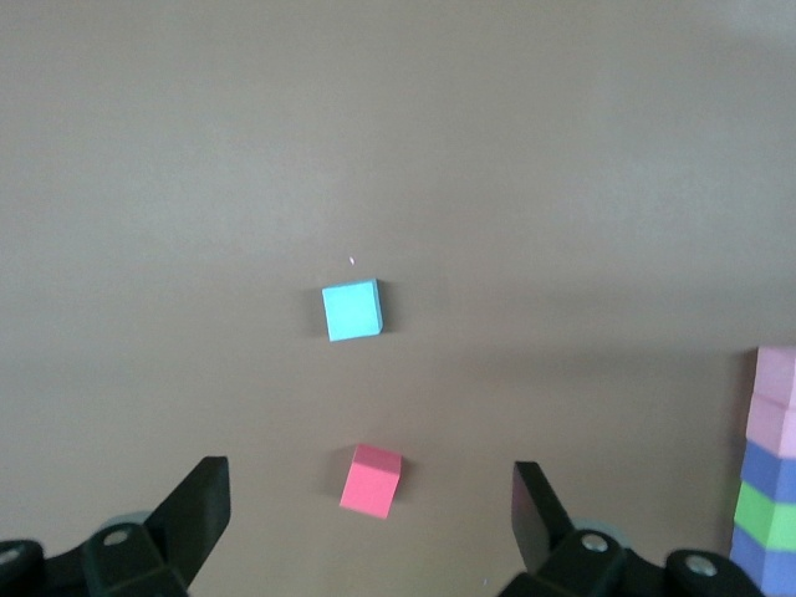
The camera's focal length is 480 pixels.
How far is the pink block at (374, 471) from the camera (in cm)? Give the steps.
Real size: about 8.0 cm
Endpoints: (363, 513), (381, 449)
Size in pixels = sqrt((381 - 363)^2 + (513 - 449)^2) = 66 px
Distance from the camera = focal length * real size / size in pixels = 480 * 8.0 / 66 = 58.2 cm
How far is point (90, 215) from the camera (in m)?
0.608
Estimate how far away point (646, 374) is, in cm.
62.7
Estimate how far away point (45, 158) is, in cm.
59.9
